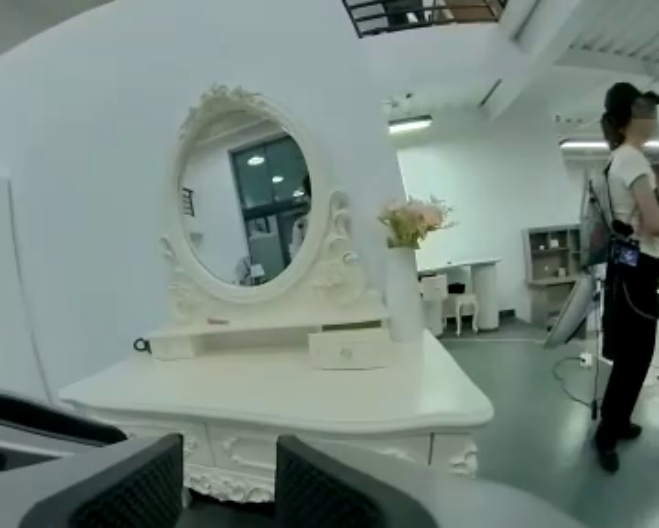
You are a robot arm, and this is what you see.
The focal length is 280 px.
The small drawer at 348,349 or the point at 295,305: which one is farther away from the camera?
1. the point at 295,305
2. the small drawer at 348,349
1
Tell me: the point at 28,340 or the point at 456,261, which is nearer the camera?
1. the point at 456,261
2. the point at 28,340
2
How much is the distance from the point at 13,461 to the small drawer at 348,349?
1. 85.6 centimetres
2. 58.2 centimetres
2
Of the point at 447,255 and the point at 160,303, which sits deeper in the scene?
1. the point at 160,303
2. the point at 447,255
2
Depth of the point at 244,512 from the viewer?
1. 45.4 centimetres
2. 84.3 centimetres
2
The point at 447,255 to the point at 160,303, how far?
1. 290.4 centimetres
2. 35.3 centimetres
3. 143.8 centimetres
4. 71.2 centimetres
1
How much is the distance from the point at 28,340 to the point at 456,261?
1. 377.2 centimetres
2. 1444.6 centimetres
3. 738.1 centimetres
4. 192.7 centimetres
1
